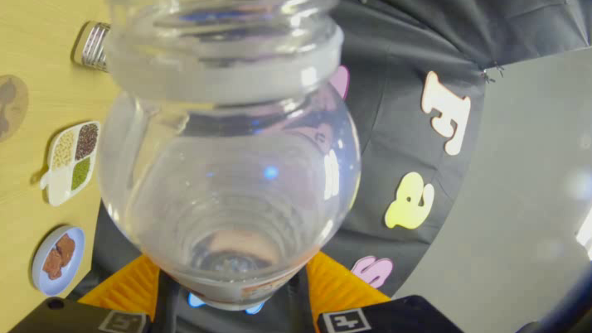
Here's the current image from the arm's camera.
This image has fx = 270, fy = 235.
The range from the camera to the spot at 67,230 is 35.6 centimetres.
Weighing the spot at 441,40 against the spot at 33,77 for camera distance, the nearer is the spot at 33,77.
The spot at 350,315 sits 7.4 centimetres from the camera.
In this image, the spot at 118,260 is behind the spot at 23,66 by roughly 47.5 centimetres.
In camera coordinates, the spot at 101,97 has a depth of 38.5 centimetres.
